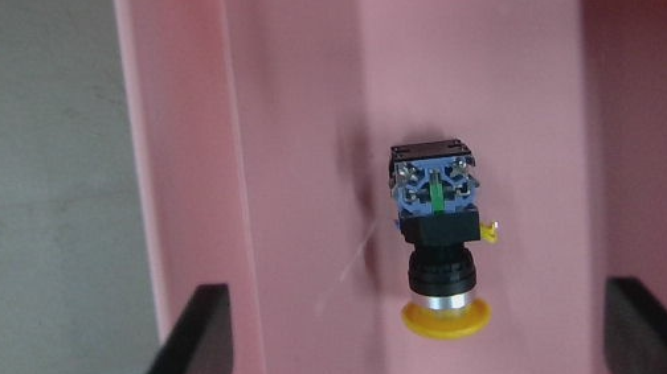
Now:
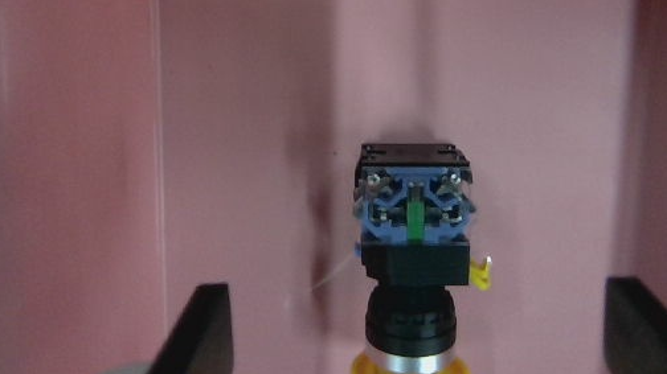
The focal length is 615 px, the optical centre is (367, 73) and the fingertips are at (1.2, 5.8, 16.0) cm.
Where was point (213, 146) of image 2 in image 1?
[280, 160]
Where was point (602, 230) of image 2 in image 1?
[579, 192]
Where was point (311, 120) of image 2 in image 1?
[352, 135]
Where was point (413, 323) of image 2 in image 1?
[443, 272]
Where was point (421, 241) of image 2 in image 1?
[443, 211]
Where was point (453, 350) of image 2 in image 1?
[475, 291]
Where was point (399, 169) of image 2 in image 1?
[420, 162]
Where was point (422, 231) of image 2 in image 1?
[443, 204]
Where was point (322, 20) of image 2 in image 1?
[351, 60]
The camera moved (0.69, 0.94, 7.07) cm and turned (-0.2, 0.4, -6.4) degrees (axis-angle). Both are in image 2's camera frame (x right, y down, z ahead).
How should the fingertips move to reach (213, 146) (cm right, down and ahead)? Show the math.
In image 1: (280, 160)
Lens distortion: small
Without the rotation = (280, 160) rotated by (0.2, -0.4, 6.4) degrees = (267, 147)
Parallax in x = 267 − 213 = 54 px
Pixels from centre = 267 − 367 = -100 px
Depth = (focal length × move right − pixels from centre × move ahead) ÷ parallax = (615 × 0.69 − (-100) × 7.07) ÷ 54 = (424.35 − (-707)) ÷ 54 = 1131.35 ÷ 54 = 21.0 cm
Right of the camera = (x − centre x) × depth ÷ focal length = (213 − 367) × 21.0 ÷ 615 = -5.3 cm
Down from the camera = (y − centre y) × depth ÷ focal length = (146 − 73) × 21.0 ÷ 615 = 2.5 cm
Offset = (right, down, depth) − fingertips = (-5.3, 2.5, 21.0) − (1.2, 5.8, 16.0) = (-6.5, -3.3, 5.0) cm
Between the fingers? no
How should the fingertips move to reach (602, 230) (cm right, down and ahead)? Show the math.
In image 1: (579, 192)
Lens distortion: small
Without the rotation = (579, 192) rotated by (0.2, -0.4, 6.4) degrees = (560, 212)
Parallax in x = 560 − 602 = -42 px
Pixels from centre = 560 − 367 = 193 px
Depth = (focal length × move right − pixels from centre × move ahead) ÷ parallax = (615 × 0.69 − 193 × 7.07) ÷ (-42) = (424.35 − 1364.51) ÷ (-42) = -940.16 ÷ (-42) = 22.4 cm
Right of the camera = (x − centre x) × depth ÷ focal length = (602 − 367) × 22.4 ÷ 615 = 8.6 cm
Down from the camera = (y − centre y) × depth ÷ focal length = (230 − 73) × 22.4 ÷ 615 = 5.7 cm
Offset = (right, down, depth) − fingertips = (8.6, 5.7, 22.4) − (1.2, 5.8, 16.0) = (7.4, -0.1, 6.4) cm
Between the fingers? no
